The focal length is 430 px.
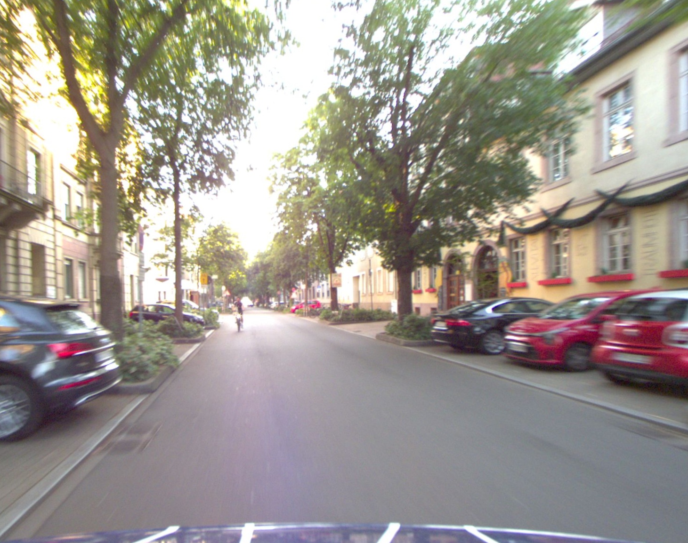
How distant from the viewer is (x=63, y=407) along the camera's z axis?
393 cm

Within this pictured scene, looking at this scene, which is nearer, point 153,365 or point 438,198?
point 153,365

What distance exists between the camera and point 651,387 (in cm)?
710

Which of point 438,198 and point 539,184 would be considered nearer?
point 438,198

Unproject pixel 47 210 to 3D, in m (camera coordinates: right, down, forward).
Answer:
(-11.90, -2.51, 15.24)

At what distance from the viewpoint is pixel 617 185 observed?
15688 millimetres

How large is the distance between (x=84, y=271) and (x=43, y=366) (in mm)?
18955

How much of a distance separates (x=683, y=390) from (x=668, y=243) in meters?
8.70

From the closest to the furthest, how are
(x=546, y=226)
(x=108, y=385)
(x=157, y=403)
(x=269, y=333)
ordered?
(x=108, y=385) < (x=157, y=403) < (x=546, y=226) < (x=269, y=333)

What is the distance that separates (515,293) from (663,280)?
22.1 feet

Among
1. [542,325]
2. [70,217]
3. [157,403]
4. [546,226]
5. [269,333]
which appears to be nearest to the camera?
[157,403]

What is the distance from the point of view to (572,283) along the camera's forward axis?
675 inches

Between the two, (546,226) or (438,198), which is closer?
(438,198)

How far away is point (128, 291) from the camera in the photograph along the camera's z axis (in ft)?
89.3

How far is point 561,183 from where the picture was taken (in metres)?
17.9

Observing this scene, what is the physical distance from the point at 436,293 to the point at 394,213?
12.6 m

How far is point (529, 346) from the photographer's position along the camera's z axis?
9398 millimetres

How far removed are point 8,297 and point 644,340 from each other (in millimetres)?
16534

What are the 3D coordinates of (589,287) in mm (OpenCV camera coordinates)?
(7777, 676, 16499)

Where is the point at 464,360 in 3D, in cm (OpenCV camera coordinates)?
(280, 227, 1149)

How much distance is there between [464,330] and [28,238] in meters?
15.0

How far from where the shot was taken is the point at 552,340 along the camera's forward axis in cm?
915

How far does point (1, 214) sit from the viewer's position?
37.6ft
